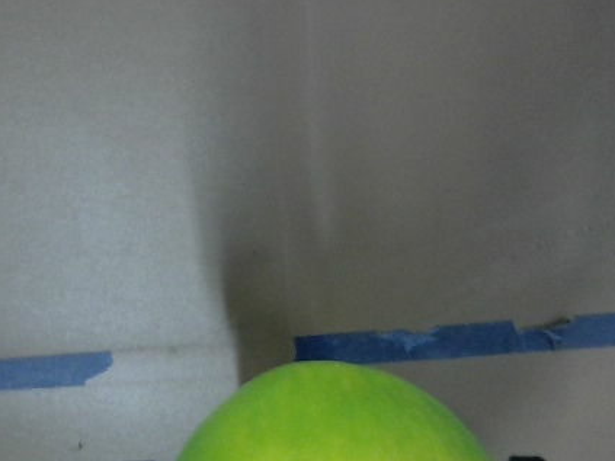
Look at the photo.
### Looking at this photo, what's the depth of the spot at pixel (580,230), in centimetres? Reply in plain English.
The distance from the camera to the spot at pixel (580,230) is 17.6 cm.

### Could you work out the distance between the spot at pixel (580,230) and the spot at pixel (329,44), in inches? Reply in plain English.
Measured point to point, the spot at pixel (580,230) and the spot at pixel (329,44) are 3.1 in apart.

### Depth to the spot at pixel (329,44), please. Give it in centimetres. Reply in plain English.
The depth of the spot at pixel (329,44) is 16.2 cm.

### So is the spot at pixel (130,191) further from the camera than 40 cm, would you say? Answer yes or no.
no

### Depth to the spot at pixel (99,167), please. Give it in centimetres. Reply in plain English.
Seen from the camera, the spot at pixel (99,167) lies at a depth of 17.0 cm.

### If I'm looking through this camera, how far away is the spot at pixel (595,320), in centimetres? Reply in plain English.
Looking through the camera, the spot at pixel (595,320) is about 18.3 cm away.

